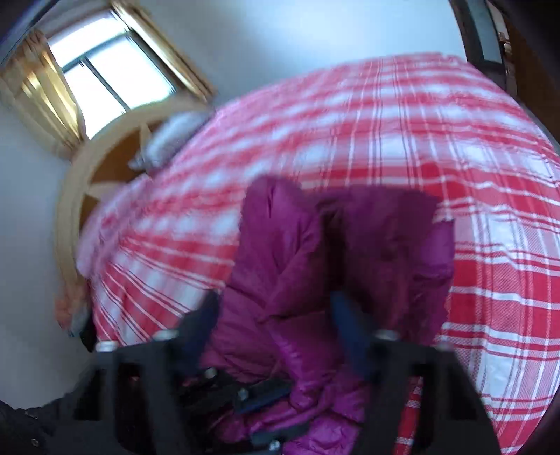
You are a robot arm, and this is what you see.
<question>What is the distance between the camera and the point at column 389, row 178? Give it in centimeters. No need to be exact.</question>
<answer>About 29 centimetres.</answer>
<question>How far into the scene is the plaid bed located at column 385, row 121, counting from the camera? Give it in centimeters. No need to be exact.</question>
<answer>Estimated at 36 centimetres.</answer>
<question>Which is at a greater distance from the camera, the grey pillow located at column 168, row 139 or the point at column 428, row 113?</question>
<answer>The farther one is the grey pillow located at column 168, row 139.</answer>
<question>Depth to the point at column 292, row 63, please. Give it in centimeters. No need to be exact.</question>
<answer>About 149 centimetres.</answer>
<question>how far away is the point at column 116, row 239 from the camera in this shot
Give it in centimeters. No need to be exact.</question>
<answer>71 centimetres.</answer>
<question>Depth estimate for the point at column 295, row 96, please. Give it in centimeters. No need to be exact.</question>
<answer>67 centimetres from the camera.</answer>
